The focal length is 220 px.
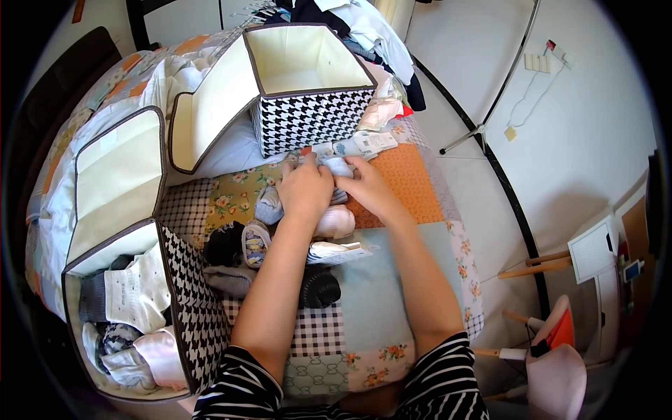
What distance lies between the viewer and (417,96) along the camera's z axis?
0.774 meters

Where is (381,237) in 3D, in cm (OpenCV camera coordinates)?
(8.6, 5.6, 35.8)

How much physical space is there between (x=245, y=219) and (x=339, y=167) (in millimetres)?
187

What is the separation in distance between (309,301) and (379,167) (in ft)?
0.980

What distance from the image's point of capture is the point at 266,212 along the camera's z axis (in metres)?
0.315

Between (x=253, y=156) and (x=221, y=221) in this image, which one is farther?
(x=253, y=156)

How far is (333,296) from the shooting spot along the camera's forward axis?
0.280 m

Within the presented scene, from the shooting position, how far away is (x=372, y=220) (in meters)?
0.373

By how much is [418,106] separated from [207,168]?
32.41 inches

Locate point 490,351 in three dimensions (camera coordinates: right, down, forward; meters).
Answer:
(0.615, 0.570, 0.503)

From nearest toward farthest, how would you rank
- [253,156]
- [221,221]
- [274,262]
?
[274,262] < [221,221] < [253,156]

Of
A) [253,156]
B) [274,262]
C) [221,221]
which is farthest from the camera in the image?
[253,156]

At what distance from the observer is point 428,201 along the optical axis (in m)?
0.399

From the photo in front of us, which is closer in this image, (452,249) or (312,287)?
(312,287)

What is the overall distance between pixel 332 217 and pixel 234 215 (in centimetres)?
17.8

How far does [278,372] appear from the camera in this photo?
0.209 meters

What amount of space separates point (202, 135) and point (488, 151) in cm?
168.3

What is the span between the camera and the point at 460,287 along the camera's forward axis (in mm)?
317

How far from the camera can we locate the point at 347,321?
0.936ft

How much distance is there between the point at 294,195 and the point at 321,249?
0.088 m

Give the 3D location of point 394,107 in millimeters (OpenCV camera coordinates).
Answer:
(152, -233, 465)

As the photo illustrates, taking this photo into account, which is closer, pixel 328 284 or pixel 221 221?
pixel 328 284

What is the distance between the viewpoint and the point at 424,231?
1.200ft
